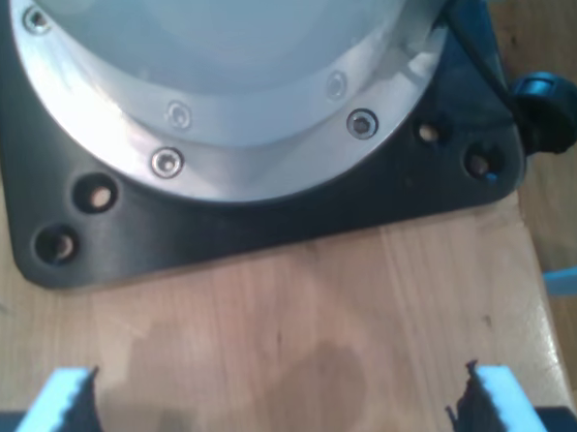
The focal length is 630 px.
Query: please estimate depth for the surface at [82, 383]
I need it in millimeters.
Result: about 120 mm
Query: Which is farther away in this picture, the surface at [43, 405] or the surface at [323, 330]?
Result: the surface at [323, 330]
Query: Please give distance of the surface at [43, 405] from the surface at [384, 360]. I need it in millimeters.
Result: about 96 mm
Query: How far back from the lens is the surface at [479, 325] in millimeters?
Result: about 179 mm
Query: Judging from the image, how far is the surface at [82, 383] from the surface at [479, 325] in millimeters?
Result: about 110 mm
